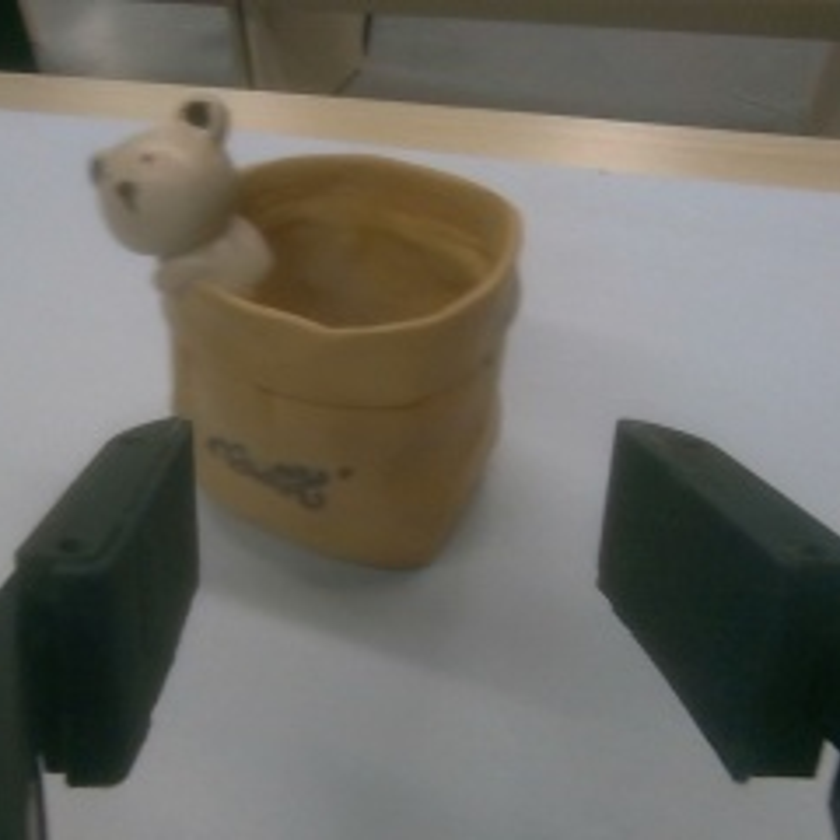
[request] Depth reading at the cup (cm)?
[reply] 14.2
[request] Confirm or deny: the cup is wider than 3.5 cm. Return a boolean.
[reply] true
